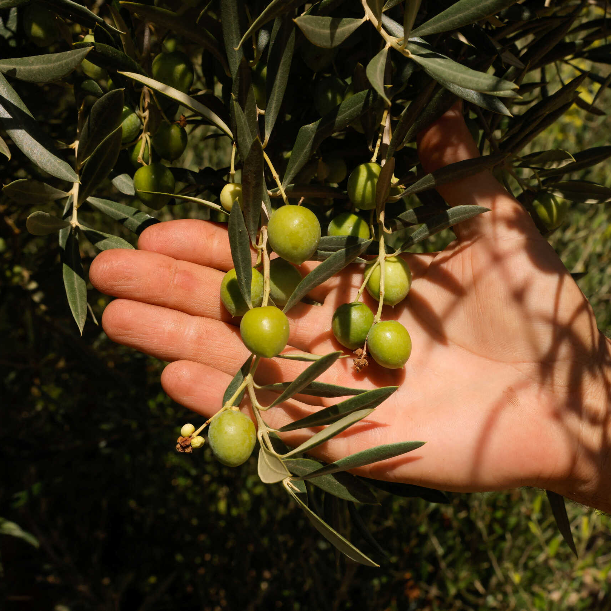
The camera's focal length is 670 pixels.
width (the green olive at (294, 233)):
19 mm.
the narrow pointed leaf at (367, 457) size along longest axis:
50 mm.
